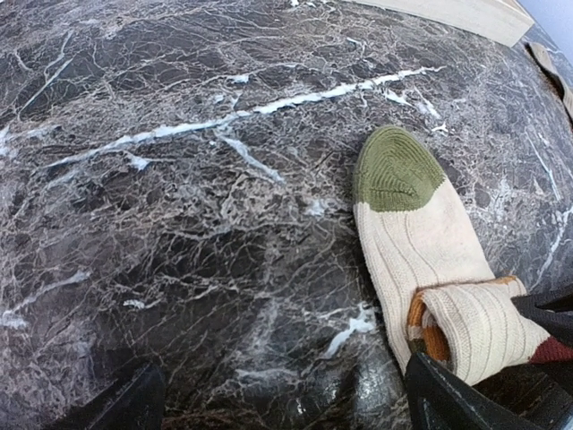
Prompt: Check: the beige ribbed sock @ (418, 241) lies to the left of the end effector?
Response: nope

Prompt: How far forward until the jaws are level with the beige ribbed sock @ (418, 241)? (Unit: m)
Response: 0.055 metres forward.

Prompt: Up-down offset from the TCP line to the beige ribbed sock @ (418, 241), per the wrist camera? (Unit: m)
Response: 0.022 metres up in the tool frame.

